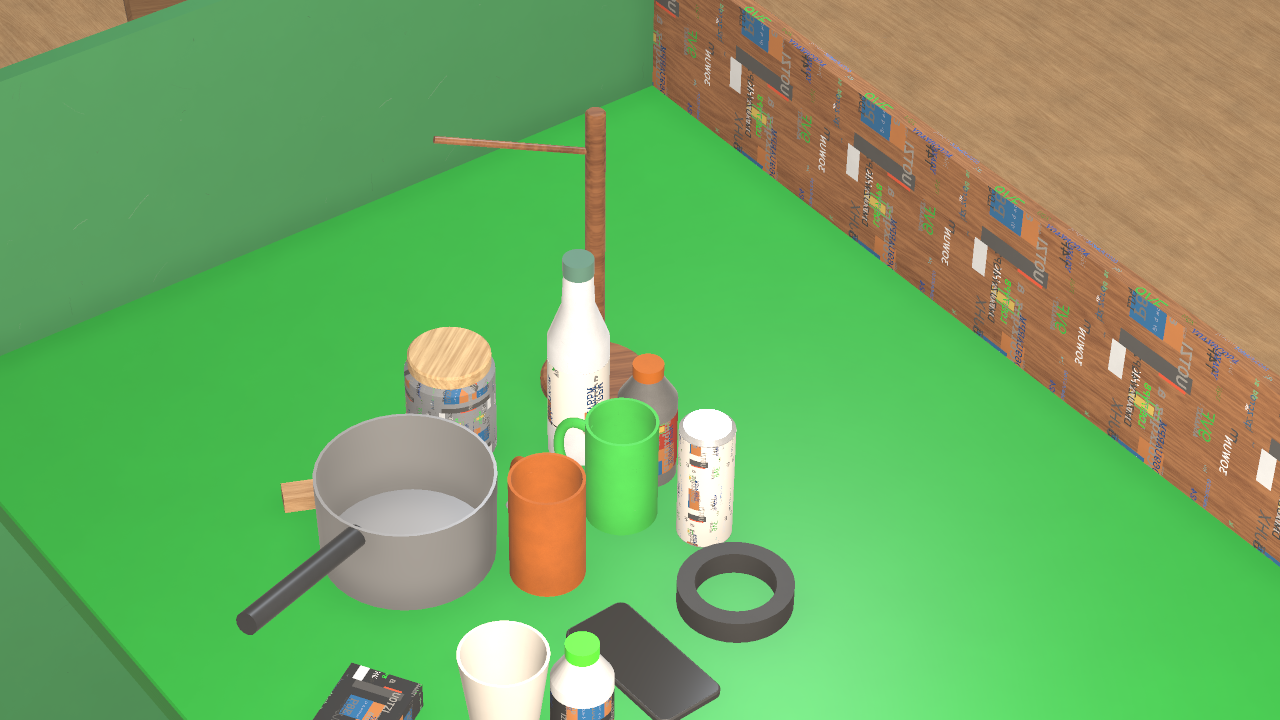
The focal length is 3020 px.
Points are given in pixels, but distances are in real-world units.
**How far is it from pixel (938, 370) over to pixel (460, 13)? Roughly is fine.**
2 ft

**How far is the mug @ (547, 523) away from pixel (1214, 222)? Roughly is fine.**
7 ft

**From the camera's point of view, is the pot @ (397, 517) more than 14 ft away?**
no

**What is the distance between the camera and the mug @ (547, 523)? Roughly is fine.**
9 ft

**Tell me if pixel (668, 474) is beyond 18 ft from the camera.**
no

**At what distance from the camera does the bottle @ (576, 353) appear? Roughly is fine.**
9 ft

